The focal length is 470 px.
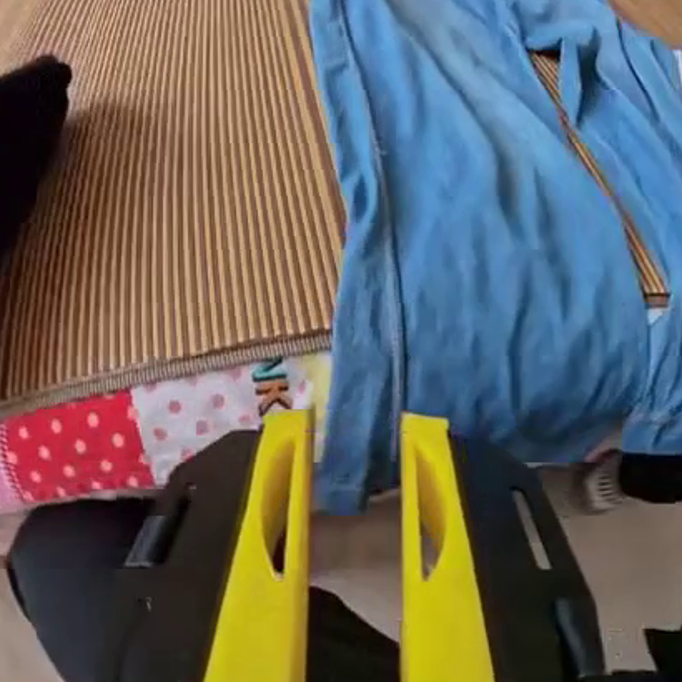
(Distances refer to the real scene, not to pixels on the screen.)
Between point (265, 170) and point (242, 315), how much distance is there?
13.5 cm

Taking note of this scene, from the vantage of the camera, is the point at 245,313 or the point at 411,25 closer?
the point at 245,313

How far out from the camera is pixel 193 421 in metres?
0.301

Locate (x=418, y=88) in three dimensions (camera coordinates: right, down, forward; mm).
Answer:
(68, -237, 407)

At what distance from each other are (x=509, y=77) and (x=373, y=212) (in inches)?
10.26

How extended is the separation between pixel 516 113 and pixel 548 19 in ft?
0.747

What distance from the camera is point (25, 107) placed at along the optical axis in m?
0.341

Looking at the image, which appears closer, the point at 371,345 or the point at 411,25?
the point at 371,345

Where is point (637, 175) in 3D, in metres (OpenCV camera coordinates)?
(0.279, -0.170, 0.387)

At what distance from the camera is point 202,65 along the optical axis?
0.446m

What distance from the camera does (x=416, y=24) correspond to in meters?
0.473

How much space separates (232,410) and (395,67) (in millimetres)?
354

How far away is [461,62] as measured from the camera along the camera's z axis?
441 mm

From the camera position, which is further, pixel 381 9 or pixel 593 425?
pixel 381 9

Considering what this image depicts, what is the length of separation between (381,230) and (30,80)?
0.336 metres

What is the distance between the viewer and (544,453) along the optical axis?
34.1 centimetres

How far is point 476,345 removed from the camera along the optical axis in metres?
0.310

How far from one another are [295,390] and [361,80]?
302mm

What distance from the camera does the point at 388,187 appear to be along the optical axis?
356mm

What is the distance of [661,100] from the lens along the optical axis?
40.9 cm

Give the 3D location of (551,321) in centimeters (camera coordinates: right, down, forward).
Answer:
(15.0, -1.7, 31.8)
